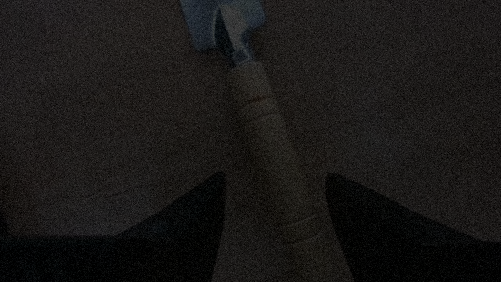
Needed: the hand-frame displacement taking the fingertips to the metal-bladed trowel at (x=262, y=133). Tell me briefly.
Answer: Travel 0.6 cm to the left, 2.3 cm up and 0.4 cm forward.
